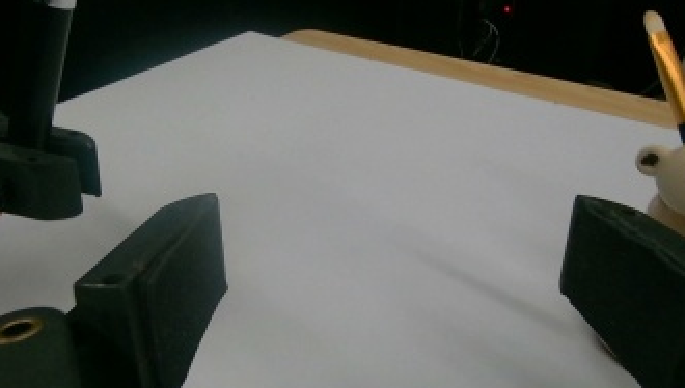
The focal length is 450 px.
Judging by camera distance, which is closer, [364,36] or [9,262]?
[9,262]

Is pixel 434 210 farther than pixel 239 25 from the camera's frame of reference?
No

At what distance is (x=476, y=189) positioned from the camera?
29.1cm

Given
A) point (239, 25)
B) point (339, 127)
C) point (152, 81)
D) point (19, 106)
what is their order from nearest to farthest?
point (19, 106) < point (339, 127) < point (152, 81) < point (239, 25)

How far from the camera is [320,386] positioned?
0.19 meters

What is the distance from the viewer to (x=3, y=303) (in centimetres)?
24.3

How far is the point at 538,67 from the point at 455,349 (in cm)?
179.1

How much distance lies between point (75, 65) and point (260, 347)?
108.3cm

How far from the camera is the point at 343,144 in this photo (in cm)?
35.1

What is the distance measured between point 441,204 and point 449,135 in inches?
3.39

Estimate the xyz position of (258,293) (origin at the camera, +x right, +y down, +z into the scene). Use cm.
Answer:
(-4.3, 5.2, 23.4)

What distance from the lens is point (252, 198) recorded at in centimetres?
30.3

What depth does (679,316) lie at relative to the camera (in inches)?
2.55

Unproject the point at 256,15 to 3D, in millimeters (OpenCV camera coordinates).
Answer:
(-265, -551, 1410)

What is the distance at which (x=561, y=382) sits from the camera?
0.594 feet

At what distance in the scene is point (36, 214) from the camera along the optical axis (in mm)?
154

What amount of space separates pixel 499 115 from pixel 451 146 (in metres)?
0.06

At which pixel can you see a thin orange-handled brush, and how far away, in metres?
(673,69), 0.160 metres
